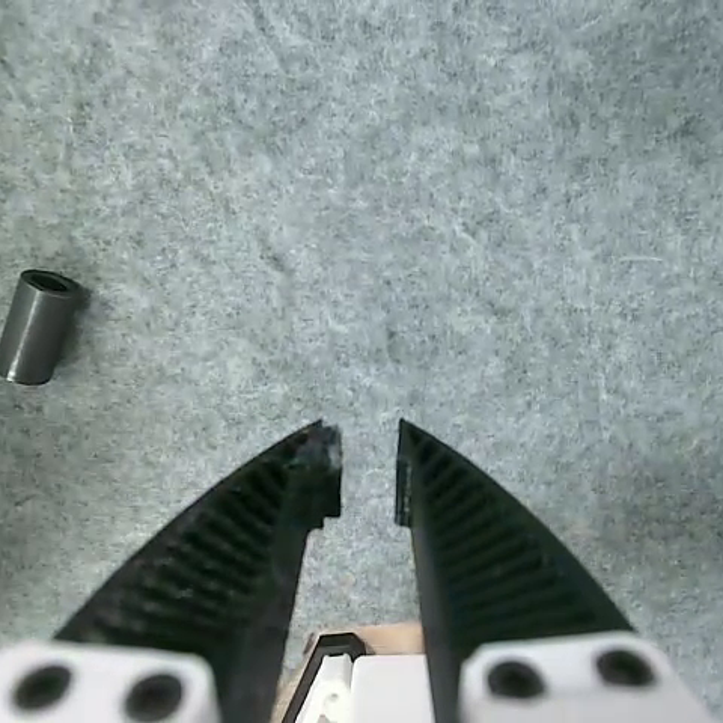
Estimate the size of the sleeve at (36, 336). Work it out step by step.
Physical span ≈ 3.8 cm
Opposite edges: (21, 385), (56, 273)
Apparent span = √((56 − 21)² + (385 − 273)²) = 117 px
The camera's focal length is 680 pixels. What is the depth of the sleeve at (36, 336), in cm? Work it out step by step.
Distance from the camera = focal length × physical span / apparent span = 680 × 3.8 / 117 = 22.1 cm
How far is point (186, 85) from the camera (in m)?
0.204
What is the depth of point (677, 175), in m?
0.202
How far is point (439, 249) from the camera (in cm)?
21.2
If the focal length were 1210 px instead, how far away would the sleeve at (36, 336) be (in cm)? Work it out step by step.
Distance from the camera = focal length × physical span / apparent span = 1210 × 3.8 / 117 = 39.3 cm
